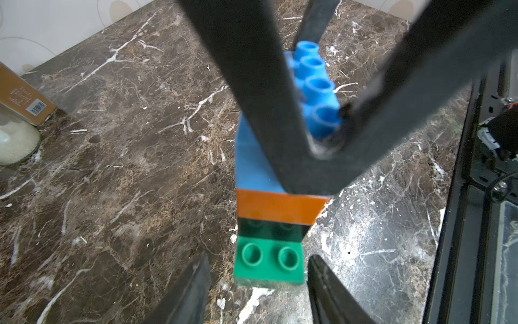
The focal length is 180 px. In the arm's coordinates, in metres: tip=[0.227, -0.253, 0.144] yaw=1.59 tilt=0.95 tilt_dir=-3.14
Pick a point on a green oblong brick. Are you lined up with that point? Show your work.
Green oblong brick: pixel (269, 259)
Spot straight below the gripper: (256, 264)
Offset right in the picture ≈ 0.005 m
Offset up in the picture ≈ 0.002 m
Picture right, in the arm's axes = (cos(yaw), sin(yaw)) = (cos(1.59), sin(1.59)) = (-0.019, 1.000)
Picture up, in the arm's axes = (-sin(yaw), cos(yaw)) = (-1.000, -0.019)
Move = offset right × picture right + offset up × picture up = 0.005 × (-0.019, 1.000) + 0.002 × (-1.000, -0.019) = (-0.002, 0.005) m
Target = tip + move = (0.227, -0.253) + (-0.002, 0.005) = (0.225, -0.248) m
Length of the move = √((-0.002)² + 0.005²) = 0.005 m
Lined up (within 0.02 m)? 0.005 < 0.02, so yes
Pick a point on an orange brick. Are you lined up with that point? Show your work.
Orange brick: pixel (280, 208)
Spot straight below the gripper: (256, 264)
Offset right in the picture ≈ 0.008 m
Offset up in the picture ≈ 0.017 m
Picture right, in the arm's axes = (cos(yaw), sin(yaw)) = (cos(1.59), sin(1.59)) = (-0.019, 1.000)
Picture up, in the arm's axes = (-sin(yaw), cos(yaw)) = (-1.000, -0.019)
Move = offset right × picture right + offset up × picture up = 0.008 × (-0.019, 1.000) + 0.017 × (-1.000, -0.019) = (-0.017, 0.008) m
Target = tip + move = (0.227, -0.253) + (-0.017, 0.008) = (0.210, -0.245) m
Length of the move = √((-0.017)² + 0.008²) = 0.019 m
Lined up (within 0.02 m)? 0.019 < 0.02, so yes
